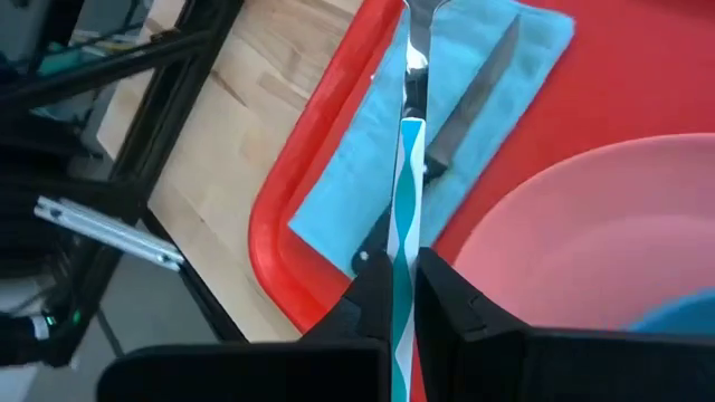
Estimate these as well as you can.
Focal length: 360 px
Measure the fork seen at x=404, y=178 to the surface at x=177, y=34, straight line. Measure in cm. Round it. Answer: 39 cm.
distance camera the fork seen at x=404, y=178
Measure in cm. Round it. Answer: 10 cm.
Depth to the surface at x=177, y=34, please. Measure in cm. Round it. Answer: 39 cm.
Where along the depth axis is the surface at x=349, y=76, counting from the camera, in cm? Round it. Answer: 31 cm.
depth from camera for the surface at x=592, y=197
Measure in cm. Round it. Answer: 21 cm.
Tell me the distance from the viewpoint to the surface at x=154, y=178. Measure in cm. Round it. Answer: 45 cm.
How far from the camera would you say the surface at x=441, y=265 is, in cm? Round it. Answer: 9 cm.
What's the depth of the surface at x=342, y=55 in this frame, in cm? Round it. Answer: 30 cm.
